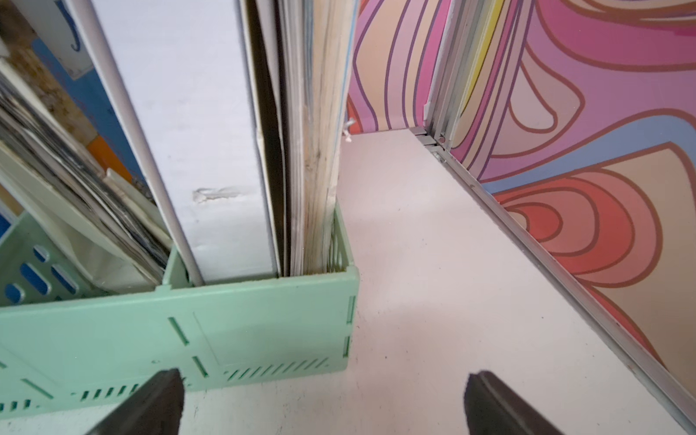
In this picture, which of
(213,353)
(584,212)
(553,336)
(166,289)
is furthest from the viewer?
(584,212)

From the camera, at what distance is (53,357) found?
125 millimetres

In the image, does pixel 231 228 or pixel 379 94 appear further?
pixel 379 94

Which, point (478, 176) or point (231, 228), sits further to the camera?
point (478, 176)

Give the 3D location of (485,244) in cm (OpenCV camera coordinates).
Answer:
(12.6, 2.3, 28.0)

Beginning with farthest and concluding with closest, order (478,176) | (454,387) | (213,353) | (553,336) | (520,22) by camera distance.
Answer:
(478,176) → (520,22) → (553,336) → (454,387) → (213,353)

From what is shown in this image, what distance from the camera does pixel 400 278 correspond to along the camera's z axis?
0.800 ft

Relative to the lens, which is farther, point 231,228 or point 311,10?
point 231,228

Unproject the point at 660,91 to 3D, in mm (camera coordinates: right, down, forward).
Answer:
(234, -88, 237)

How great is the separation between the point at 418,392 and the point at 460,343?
4.7cm

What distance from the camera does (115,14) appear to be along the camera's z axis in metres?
0.080

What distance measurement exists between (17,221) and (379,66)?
0.408 metres

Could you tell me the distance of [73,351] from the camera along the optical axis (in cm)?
12.5

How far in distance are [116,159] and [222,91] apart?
85 millimetres

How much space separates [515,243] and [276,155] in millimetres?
253

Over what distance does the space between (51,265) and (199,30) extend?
0.159 metres

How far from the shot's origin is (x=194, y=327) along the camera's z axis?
0.131 meters

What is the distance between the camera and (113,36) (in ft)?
0.272

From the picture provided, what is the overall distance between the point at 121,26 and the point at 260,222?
0.265 feet

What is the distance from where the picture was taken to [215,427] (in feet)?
0.522

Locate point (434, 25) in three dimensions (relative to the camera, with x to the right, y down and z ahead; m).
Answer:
(0.116, -0.243, 0.410)

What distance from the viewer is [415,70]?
17.27 inches

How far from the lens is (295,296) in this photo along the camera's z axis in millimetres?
130
